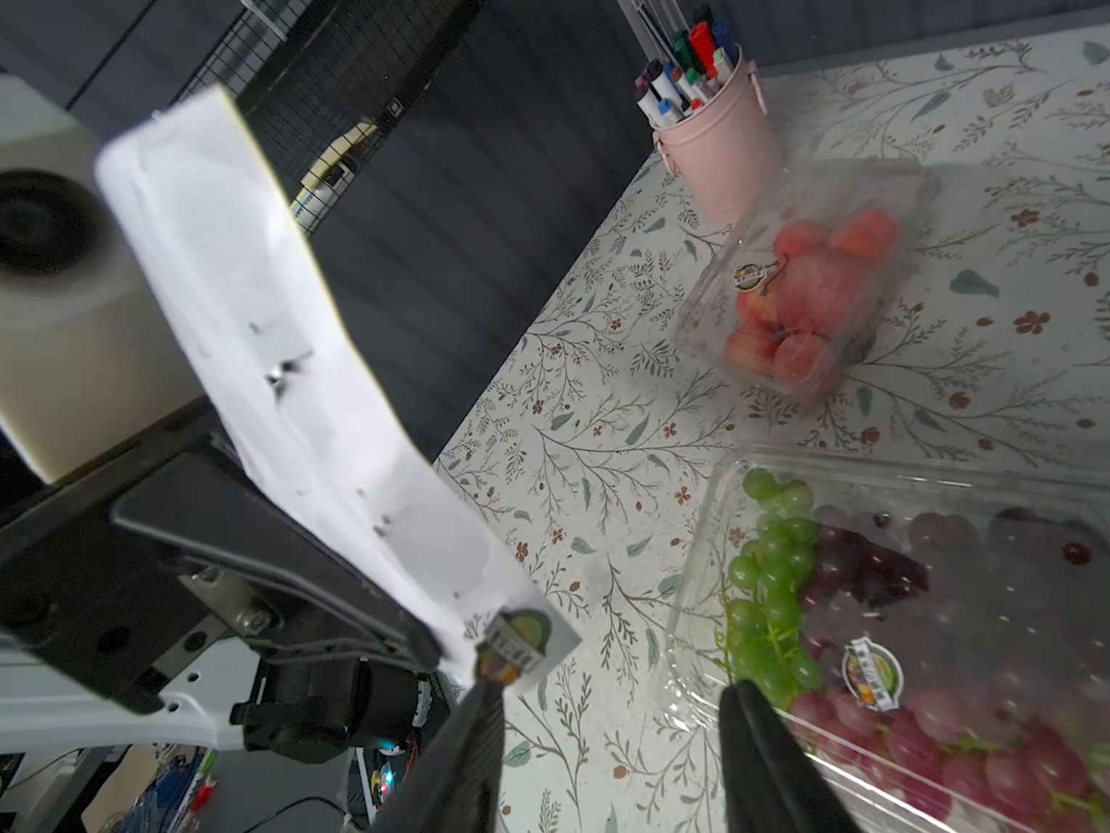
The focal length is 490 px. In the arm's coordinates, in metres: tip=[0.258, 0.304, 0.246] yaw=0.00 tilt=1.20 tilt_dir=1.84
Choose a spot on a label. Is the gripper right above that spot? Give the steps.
Label: pixel (870, 673)
Spot straight below the gripper: (863, 781)
Error right in the picture ≈ 0.024 m
Error up in the picture ≈ 0.029 m
Picture right, in the arm's axes = (cos(yaw), sin(yaw)) = (cos(0.00), sin(0.00)) = (1.000, 0.000)
Picture up, in the arm's axes = (-sin(yaw), cos(yaw)) = (0.000, 1.000)
Move = error right × picture right + error up × picture up = 0.024 × (1.000, 0.000) + 0.029 × (0.000, 1.000) = (0.024, 0.029) m
Target = tip + move = (0.258, 0.304) + (0.024, 0.029) = (0.282, 0.333) m
Distance to move = √(0.024² + 0.029²) = 0.038 m
Lined up (within 0.02 m)? 0.038 ≥ 0.02, so no
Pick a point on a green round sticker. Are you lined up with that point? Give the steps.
Green round sticker: pixel (519, 640)
Spot straight below the gripper: (863, 781)
Error right in the picture ≈ -0.020 m
Error up in the picture ≈ 0.013 m
Picture right, in the arm's axes = (cos(yaw), sin(yaw)) = (cos(0.00), sin(0.00)) = (1.000, 0.000)
Picture up, in the arm's axes = (-sin(yaw), cos(yaw)) = (0.000, 1.000)
Move = error right × picture right + error up × picture up = -0.020 × (1.000, 0.000) + 0.013 × (0.000, 1.000) = (-0.020, 0.013) m
Target = tip + move = (0.258, 0.304) + (-0.020, 0.013) = (0.238, 0.317) m
Distance to move = √((-0.020)² + 0.013²) = 0.024 m
Lined up (within 0.02 m)? 0.024 ≥ 0.02, so no
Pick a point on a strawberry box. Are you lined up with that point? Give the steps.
Strawberry box: pixel (809, 279)
Spot straight below the gripper: (863, 781)
Error right in the picture ≈ 0.048 m (measured parallel to the ground, though from here the point appears left of the landing spot)
Error up in the picture ≈ 0.256 m
Picture right, in the arm's axes = (cos(yaw), sin(yaw)) = (cos(0.00), sin(0.00)) = (1.000, 0.000)
Picture up, in the arm's axes = (-sin(yaw), cos(yaw)) = (0.000, 1.000)
Move = error right × picture right + error up × picture up = 0.048 × (1.000, 0.000) + 0.256 × (0.000, 1.000) = (0.048, 0.256) m
Target = tip + move = (0.258, 0.304) + (0.048, 0.256) = (0.306, 0.560) m
Distance to move = √(0.048² + 0.256²) = 0.260 m
Lined up (within 0.02 m)? 0.260 ≥ 0.02, so no
